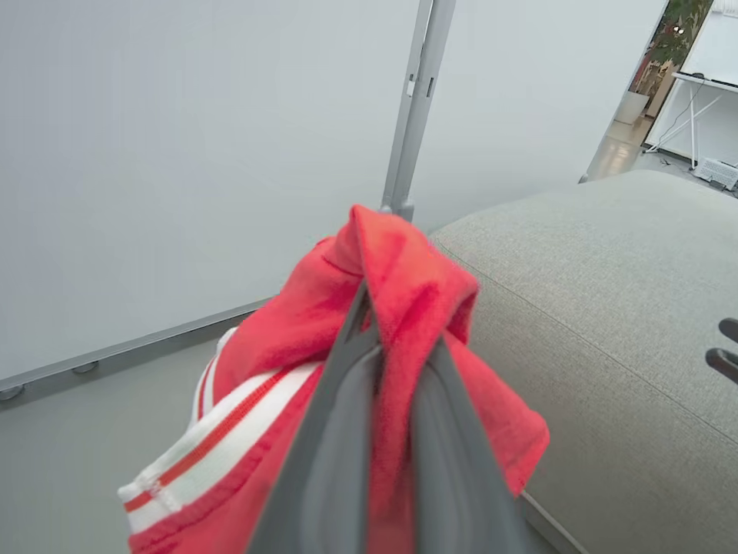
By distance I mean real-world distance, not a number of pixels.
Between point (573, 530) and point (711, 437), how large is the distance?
0.19 m

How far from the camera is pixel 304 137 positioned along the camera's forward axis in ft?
1.95

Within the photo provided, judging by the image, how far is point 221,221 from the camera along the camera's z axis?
0.58 meters

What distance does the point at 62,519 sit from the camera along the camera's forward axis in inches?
17.71

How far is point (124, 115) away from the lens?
430 mm

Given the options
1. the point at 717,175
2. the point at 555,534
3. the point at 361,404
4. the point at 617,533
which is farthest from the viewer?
the point at 717,175

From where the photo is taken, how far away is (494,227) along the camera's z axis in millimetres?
535

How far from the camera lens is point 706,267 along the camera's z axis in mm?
507

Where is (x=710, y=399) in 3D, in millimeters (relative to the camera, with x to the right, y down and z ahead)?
(322, 116, 335)

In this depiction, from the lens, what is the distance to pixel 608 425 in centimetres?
36.7

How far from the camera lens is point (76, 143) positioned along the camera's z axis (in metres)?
0.42

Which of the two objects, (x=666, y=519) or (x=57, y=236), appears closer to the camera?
(x=666, y=519)

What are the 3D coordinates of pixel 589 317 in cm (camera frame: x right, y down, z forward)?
(24.3, 4.5, 40.6)

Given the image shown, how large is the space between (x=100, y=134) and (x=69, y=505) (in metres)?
0.46

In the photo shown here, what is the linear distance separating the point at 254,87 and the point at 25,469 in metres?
0.59

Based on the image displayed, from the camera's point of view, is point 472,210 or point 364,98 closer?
point 364,98

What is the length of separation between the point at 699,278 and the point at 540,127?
69.0 cm

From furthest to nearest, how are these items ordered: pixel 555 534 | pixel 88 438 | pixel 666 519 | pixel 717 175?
pixel 717 175
pixel 88 438
pixel 555 534
pixel 666 519

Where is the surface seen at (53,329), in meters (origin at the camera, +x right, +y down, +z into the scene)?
(-0.433, 0.073, 0.512)

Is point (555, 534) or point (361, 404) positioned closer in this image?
point (361, 404)

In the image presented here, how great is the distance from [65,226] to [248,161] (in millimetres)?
246

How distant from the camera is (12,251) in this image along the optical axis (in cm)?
43.4

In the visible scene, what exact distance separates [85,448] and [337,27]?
69.8cm
